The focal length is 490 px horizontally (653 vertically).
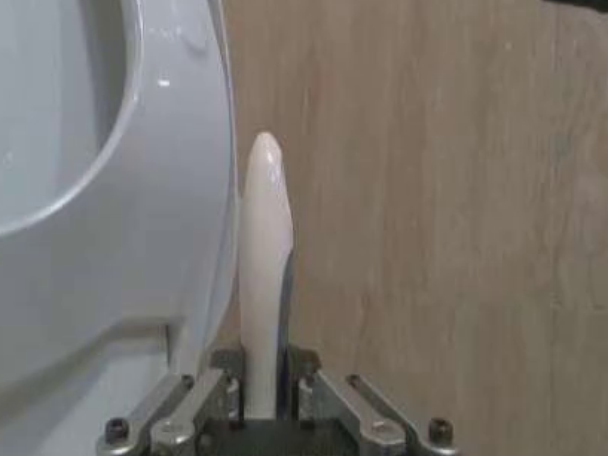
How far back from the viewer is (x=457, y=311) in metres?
0.571

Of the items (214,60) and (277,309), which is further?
(214,60)

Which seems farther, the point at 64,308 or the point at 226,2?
the point at 226,2

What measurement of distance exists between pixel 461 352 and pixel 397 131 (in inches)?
8.35

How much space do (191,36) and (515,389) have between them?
42.6 centimetres

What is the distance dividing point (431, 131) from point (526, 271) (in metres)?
0.159

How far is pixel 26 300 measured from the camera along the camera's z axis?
227 mm

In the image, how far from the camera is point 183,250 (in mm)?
316

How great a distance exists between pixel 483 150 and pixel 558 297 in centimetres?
13.8

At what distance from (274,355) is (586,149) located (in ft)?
1.482

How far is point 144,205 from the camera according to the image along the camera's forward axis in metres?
0.286

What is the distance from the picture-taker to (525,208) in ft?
1.778

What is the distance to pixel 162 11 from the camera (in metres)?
0.319

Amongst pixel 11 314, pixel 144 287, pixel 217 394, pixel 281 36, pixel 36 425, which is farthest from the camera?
pixel 281 36

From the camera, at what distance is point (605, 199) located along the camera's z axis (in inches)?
19.91

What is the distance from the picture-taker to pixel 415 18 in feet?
2.039

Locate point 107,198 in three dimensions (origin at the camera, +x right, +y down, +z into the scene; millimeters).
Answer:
(-112, -13, 264)

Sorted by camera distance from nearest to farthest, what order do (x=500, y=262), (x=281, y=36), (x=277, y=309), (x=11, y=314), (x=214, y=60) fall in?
(x=277, y=309)
(x=11, y=314)
(x=214, y=60)
(x=500, y=262)
(x=281, y=36)

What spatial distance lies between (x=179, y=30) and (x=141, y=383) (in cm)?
18.3

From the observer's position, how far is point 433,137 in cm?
59.9

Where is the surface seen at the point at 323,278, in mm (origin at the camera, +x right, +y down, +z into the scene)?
(23, 51, 660)

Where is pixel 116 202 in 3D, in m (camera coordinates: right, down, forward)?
(-0.109, -0.011, 0.269)
